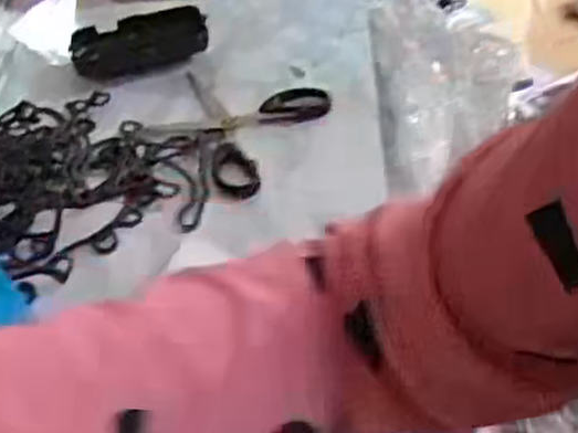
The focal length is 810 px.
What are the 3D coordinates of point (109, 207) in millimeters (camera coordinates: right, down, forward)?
(-120, -6, 542)

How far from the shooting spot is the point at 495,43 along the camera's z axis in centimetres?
138.5

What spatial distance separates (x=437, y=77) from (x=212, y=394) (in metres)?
0.654

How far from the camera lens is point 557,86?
1.729 meters

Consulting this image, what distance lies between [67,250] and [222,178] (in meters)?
0.111

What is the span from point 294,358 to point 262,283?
0.032 m

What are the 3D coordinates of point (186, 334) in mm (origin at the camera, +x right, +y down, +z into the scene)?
(-39, 45, 310)

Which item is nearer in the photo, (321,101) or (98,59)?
(321,101)

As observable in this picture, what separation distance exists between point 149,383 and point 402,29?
0.637 metres

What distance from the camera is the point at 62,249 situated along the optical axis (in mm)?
512

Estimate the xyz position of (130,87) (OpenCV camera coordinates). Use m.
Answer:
(-0.125, -0.102, 0.641)

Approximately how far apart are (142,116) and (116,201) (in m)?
0.084

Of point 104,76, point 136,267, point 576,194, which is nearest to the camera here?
point 576,194

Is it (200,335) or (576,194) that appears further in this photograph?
(200,335)

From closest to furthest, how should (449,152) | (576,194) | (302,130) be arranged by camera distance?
(576,194)
(302,130)
(449,152)

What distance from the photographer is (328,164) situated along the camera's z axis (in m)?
0.558

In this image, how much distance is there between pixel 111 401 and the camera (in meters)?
0.289

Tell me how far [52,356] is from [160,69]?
1.368 feet

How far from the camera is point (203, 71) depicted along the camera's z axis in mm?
636

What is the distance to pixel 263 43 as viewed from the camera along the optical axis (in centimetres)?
65.2

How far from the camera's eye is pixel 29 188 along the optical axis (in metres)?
0.541

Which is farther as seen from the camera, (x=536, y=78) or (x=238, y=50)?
(x=536, y=78)

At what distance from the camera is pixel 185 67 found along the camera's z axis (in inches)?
25.55
